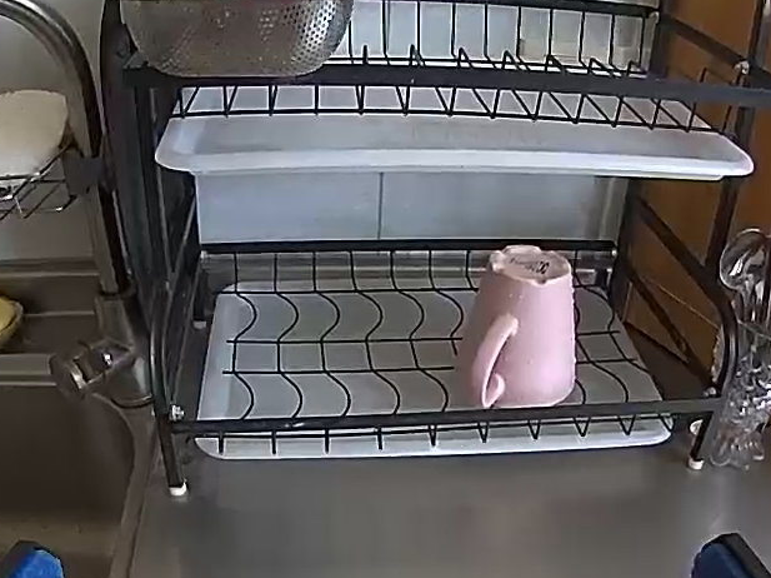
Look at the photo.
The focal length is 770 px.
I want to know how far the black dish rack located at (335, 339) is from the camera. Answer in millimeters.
It's 646mm away.
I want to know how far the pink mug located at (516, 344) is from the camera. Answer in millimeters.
It's 548mm away.
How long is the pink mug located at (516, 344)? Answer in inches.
Best guess, 4.7in.
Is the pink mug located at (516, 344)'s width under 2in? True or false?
False.
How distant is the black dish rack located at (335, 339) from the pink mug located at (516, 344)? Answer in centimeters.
Approximately 16.7cm.
